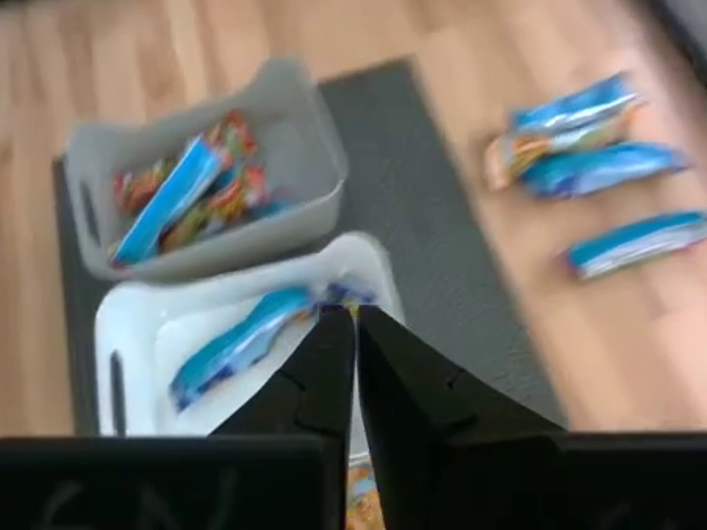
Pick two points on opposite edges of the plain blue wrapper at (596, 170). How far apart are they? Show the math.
Actual size ≈ 12.5 cm
Endpoints: (525, 183), (681, 156)
Size in the image = √((681 - 525)² + (183 - 156)²) = 158 px
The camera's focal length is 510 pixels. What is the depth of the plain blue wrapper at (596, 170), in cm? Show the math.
Distance = focal length · actual size / size in the image = 510 · 12.5 / 158 = 40.3 cm
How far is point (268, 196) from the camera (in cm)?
41.0
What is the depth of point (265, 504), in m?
0.035
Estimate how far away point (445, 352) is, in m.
0.388
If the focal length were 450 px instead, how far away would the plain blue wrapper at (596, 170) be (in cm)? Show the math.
Distance = focal length · actual size / size in the image = 450 · 12.5 / 158 = 35.6 cm
